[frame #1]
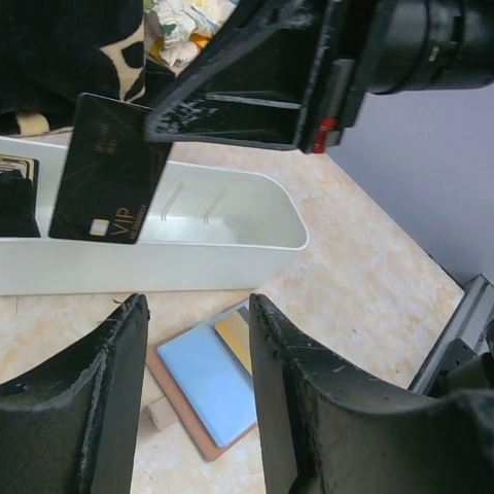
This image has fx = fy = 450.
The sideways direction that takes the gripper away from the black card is right.
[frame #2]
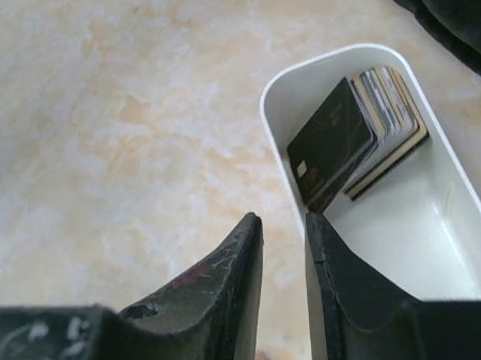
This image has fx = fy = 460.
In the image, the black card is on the right.
